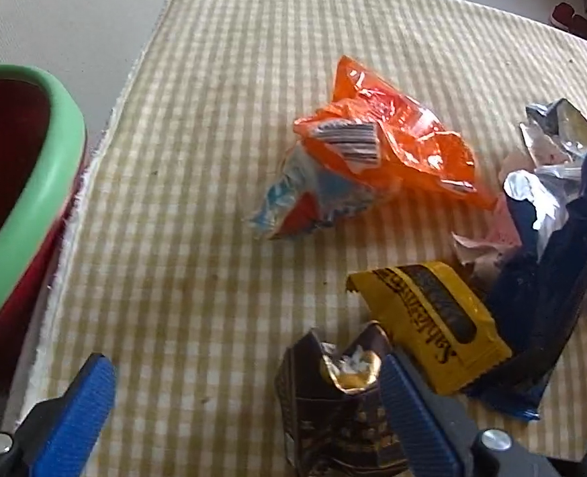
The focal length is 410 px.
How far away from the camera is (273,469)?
15.0 centimetres

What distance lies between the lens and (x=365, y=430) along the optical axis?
0.421 ft

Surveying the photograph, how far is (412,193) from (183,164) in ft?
0.42

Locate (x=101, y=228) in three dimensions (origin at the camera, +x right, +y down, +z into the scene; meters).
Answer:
(-0.100, -0.006, 0.200)

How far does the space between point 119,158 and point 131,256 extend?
0.06m

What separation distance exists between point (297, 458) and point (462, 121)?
0.22 metres

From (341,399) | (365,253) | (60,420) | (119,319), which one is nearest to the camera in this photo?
(60,420)

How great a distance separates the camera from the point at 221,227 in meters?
0.20

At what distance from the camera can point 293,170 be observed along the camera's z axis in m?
0.17

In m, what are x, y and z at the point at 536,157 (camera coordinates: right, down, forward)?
(0.135, -0.045, 0.198)

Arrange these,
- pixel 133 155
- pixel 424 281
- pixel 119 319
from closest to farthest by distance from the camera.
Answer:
1. pixel 424 281
2. pixel 119 319
3. pixel 133 155

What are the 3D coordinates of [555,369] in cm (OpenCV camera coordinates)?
(13.5, 6.4, 17.2)

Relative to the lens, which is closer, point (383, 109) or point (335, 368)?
point (335, 368)

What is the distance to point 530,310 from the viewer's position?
0.14m

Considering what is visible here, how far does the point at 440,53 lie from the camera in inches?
11.18

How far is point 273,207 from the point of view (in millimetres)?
178

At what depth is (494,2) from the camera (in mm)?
1239

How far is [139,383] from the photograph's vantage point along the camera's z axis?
16.4cm

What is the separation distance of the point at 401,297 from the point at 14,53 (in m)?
0.47

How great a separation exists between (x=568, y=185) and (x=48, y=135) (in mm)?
263

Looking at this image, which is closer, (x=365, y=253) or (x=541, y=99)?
(x=365, y=253)

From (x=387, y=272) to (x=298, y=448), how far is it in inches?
3.00

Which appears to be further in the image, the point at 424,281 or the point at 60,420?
the point at 424,281
